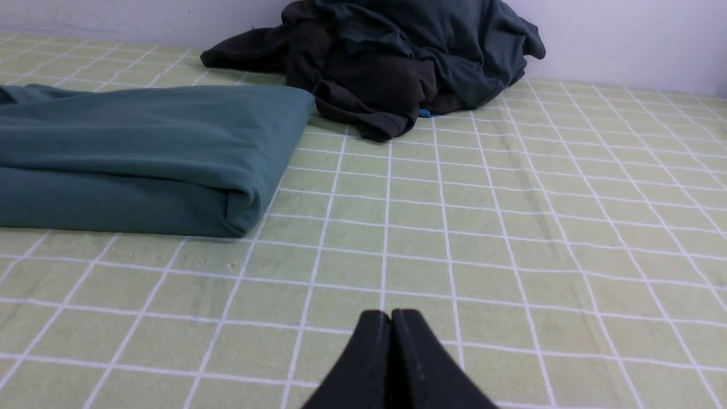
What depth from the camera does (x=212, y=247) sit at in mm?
358

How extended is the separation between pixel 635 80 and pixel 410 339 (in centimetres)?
78.6

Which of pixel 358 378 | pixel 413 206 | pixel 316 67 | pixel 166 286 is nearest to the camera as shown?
pixel 358 378

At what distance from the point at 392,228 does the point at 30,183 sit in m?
0.254

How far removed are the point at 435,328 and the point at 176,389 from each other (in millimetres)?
147

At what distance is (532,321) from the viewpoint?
32.6cm

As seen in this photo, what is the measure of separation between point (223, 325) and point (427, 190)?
0.219 m

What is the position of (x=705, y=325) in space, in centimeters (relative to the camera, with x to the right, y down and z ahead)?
(21.4, 7.2, 33.5)

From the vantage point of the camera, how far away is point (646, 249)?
40.5cm

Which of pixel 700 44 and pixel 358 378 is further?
pixel 700 44

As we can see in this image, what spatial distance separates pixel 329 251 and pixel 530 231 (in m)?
0.164

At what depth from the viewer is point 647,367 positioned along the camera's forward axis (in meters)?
0.301

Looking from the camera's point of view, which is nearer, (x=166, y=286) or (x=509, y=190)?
(x=166, y=286)

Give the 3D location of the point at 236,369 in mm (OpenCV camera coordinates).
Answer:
(-73, 83, 275)

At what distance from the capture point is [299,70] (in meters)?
0.580

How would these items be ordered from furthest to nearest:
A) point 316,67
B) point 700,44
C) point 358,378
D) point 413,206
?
point 700,44, point 316,67, point 413,206, point 358,378

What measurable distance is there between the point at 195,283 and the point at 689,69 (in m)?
0.741

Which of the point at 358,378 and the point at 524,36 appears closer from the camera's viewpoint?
the point at 358,378

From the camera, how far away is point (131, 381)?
10.41 inches

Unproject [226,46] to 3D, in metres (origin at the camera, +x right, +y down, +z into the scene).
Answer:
(-0.184, -0.208, 0.642)

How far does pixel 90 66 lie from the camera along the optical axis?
2.092 ft

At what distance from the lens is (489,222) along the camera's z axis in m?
0.419

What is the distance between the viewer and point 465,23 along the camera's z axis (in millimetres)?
582
